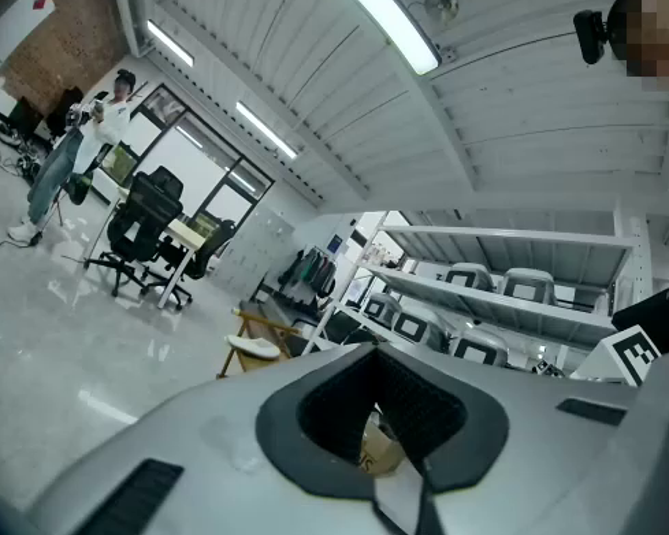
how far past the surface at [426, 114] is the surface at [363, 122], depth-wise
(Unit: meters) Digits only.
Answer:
0.76
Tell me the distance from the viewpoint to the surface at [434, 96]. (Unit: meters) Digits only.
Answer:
1.28
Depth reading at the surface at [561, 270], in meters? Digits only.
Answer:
0.91
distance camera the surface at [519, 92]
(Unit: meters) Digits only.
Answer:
0.84
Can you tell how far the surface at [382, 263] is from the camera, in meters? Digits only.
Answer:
1.88
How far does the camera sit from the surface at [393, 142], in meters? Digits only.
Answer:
2.18
